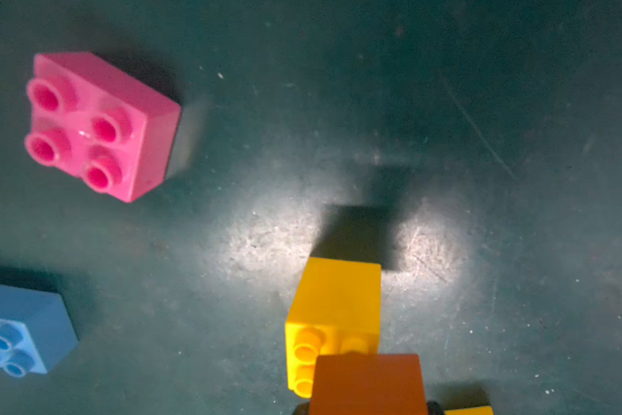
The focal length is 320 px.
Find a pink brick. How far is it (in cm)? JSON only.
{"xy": [103, 121], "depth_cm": 9.9}
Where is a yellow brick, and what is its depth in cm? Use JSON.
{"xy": [334, 314], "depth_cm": 11.1}
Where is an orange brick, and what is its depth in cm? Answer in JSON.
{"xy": [369, 409], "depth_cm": 8.3}
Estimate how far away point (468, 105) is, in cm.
11.0
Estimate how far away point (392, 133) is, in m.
0.115
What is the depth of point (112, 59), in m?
0.110
